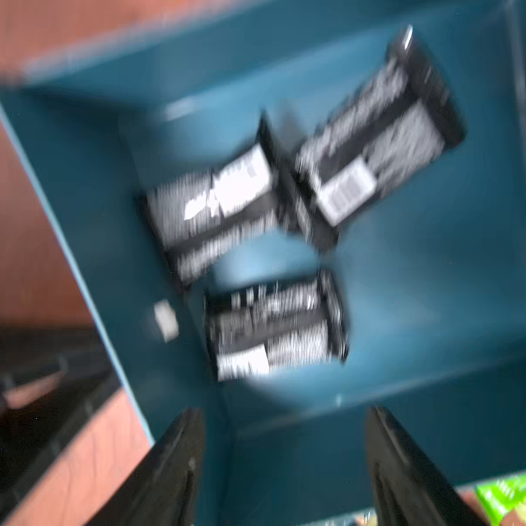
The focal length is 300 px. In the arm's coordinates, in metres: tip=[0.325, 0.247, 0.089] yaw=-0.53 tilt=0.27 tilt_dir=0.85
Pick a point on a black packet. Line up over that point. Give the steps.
Black packet: at (278, 324)
Where the gripper would land: (285, 340)
Offset right in the picture ~ -0.003 m
Offset up in the picture ~ 0.007 m
Picture right, in the arm's axes = (cos(yaw), sin(yaw)) = (cos(-0.53), sin(-0.53)) = (0.863, -0.506)
Picture up, in the arm's axes = (-sin(yaw), cos(yaw)) = (0.506, 0.863)
Move = offset right * picture right + offset up * picture up = -0.003 * (0.863, -0.506) + 0.007 * (0.506, 0.863) = (0.001, 0.008) m
New position = tip + move = (0.325, 0.247) + (0.001, 0.008) = (0.326, 0.255) m
Length of the move = sqrt(0.001**2 + 0.008**2) = 0.008 m
Lined up before the move (within 0.02 m)? 0.008 < 0.02, so yes
